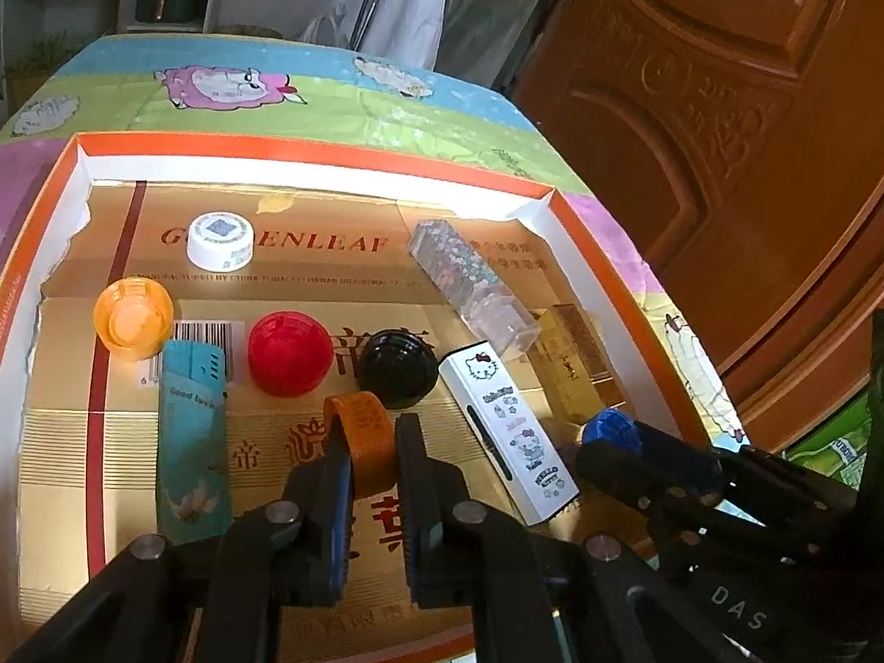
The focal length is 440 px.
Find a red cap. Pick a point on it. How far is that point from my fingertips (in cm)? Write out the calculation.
Where the fingertips would meet: pixel (376, 427), depth: about 13.1 cm
Red cap: pixel (289, 345), depth: about 15.3 cm
Forward = object depth - fingertip depth = 15.3 - 13.1 = 2.2 cm
Right of the fingertips: about -3.1 cm
Down from the fingertips: about -2.4 cm
Distance = sqrt(forward^2 + right^2 + down^2) = sqrt(2.2^2 + (-3.1)^2 + (-2.4)^2) = 4.5 cm
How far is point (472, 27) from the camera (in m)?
1.289
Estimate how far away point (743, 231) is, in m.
0.433
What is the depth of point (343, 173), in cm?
23.5
